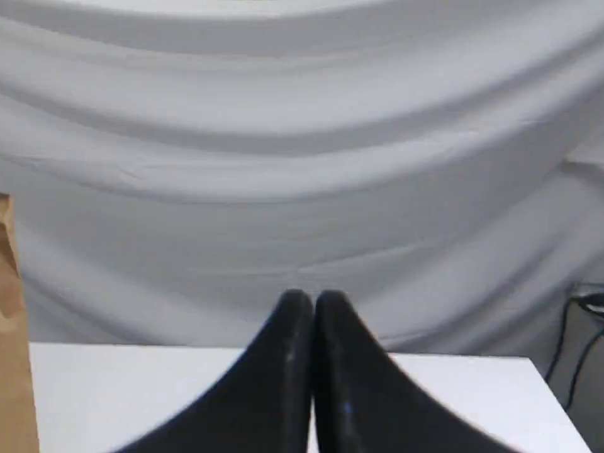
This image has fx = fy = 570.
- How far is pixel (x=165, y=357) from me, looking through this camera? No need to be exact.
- 72 cm
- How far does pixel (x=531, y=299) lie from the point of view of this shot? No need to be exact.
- 137 cm
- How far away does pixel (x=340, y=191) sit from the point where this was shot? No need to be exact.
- 120 cm
